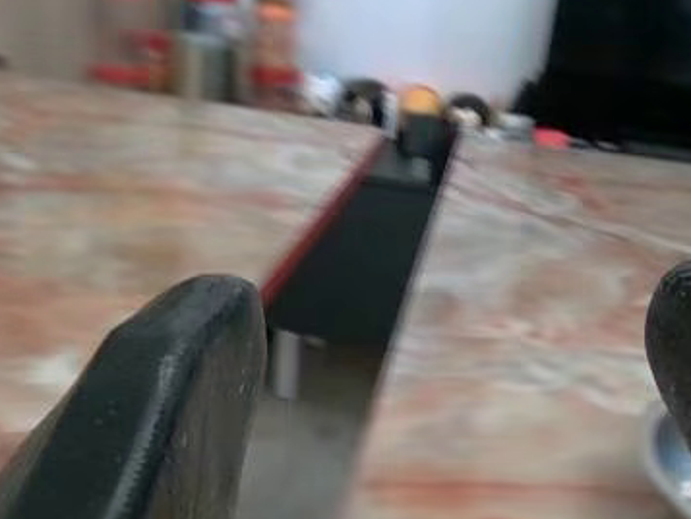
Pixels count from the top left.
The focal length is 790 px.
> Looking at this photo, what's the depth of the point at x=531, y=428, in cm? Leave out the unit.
40.9
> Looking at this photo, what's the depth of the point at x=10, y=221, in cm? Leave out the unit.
62.0
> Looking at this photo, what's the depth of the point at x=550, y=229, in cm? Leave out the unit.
71.9
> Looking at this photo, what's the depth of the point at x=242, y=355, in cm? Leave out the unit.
9.4
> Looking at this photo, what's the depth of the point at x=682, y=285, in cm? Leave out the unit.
9.5
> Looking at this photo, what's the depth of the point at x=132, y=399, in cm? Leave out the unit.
6.9
